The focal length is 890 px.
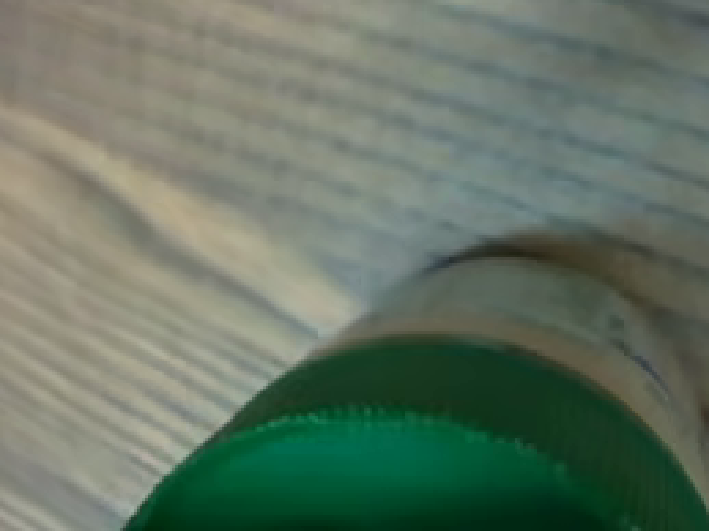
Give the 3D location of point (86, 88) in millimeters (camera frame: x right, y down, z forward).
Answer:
(-52, -34, 182)

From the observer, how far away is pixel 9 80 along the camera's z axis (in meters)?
0.187

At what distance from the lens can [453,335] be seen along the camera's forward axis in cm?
9.8

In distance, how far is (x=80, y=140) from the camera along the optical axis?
0.184 m

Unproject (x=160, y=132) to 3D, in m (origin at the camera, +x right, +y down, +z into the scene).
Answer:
(-0.037, -0.025, 0.178)

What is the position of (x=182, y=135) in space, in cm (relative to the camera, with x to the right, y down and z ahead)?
(-3.3, -2.5, 17.6)

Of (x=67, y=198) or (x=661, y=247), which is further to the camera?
(x=67, y=198)

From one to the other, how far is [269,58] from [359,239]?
37mm

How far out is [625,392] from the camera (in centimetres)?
10.2

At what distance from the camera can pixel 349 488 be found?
79 mm

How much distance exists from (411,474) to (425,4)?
0.335 ft

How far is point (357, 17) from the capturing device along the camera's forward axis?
16.1cm

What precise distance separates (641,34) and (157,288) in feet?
0.342

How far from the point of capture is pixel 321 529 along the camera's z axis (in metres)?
0.080

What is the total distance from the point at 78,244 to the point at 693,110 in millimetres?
122

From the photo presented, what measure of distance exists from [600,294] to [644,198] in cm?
1.8

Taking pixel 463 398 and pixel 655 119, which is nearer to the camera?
pixel 463 398

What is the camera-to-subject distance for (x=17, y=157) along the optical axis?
18.9 cm

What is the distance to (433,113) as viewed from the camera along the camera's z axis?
0.159 meters

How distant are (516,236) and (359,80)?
1.56 inches

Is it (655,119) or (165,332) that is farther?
(165,332)

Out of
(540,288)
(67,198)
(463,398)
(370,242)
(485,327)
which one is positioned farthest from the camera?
(67,198)

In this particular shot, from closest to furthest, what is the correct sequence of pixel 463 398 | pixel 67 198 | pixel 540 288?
pixel 463 398, pixel 540 288, pixel 67 198
